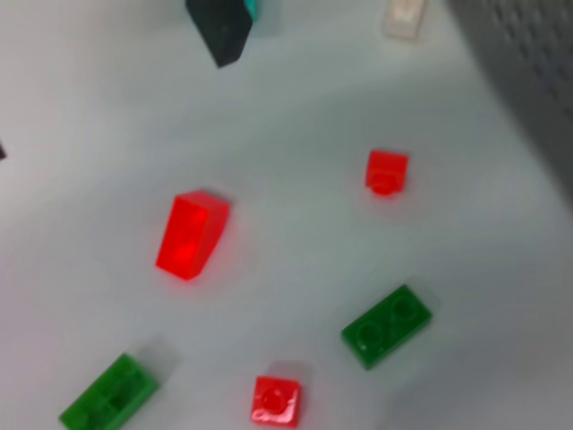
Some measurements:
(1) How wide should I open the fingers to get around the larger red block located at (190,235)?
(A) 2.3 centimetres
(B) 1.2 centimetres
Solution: (A)
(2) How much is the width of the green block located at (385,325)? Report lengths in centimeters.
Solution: 1.7 centimetres
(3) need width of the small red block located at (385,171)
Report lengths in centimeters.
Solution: 1.6 centimetres
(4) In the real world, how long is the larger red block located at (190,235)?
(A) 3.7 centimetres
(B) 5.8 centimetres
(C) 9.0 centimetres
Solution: (A)
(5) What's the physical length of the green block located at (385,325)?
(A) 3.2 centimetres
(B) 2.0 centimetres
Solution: (A)
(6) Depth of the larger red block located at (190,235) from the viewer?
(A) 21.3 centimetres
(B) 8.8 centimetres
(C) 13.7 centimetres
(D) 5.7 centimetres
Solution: (A)
